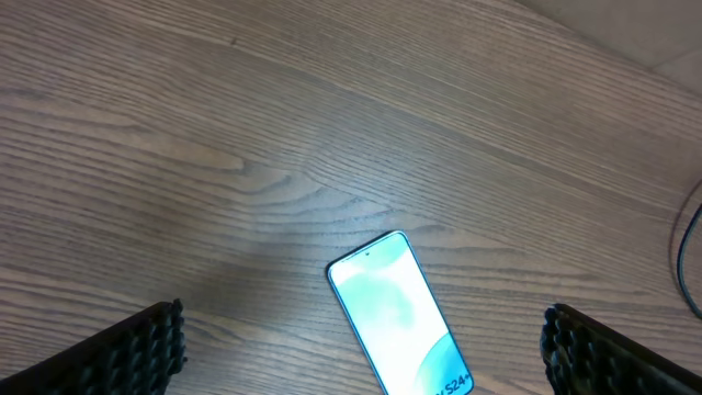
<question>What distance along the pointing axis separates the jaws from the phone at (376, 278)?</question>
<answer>167 mm</answer>
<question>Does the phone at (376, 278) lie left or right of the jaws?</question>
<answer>Right</answer>
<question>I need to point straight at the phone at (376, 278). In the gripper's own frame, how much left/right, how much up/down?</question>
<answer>Right 21 mm, down 119 mm</answer>
